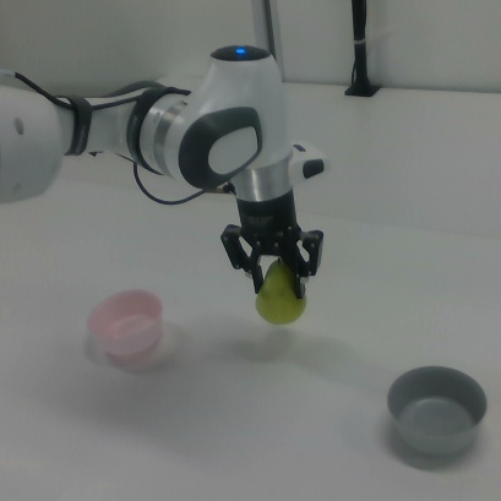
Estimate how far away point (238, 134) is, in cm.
81.6
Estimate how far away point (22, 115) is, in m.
0.649
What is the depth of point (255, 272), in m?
1.038
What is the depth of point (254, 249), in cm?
100.0
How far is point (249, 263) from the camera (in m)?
1.025
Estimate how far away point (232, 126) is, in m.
0.810
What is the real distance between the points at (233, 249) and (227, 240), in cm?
1.5
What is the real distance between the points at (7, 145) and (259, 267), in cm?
48.0
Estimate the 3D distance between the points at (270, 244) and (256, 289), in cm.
8.8
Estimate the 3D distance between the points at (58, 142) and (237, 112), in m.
0.221
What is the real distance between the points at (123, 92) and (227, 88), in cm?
13.8
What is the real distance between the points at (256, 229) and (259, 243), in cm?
4.0
